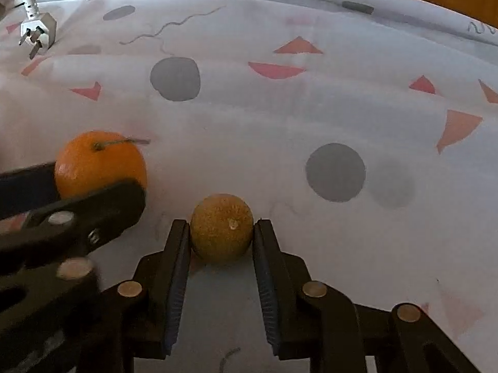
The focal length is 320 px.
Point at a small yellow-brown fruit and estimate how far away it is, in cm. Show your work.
Location: (222, 227)
Edges: (221, 193), (221, 264)
Size in pixels = 264 - 193 = 71 px
True size ~ 2.6 cm
Distance = focal length * true size / size in pixels = 320 * 2.6 / 71 = 11.7 cm
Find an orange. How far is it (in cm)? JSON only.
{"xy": [99, 163], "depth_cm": 11.8}
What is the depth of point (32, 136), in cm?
15.9
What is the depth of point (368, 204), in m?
0.133
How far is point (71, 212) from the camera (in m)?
0.084
